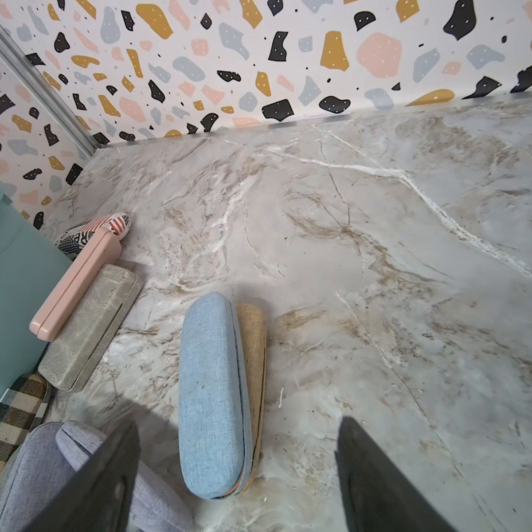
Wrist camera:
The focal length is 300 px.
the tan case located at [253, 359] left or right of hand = right
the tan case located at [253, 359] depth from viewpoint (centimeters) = 28.5
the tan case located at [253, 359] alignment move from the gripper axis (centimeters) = 1.3 to the right / 11.5 down
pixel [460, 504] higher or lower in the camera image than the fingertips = lower
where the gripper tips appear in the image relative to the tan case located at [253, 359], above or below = below
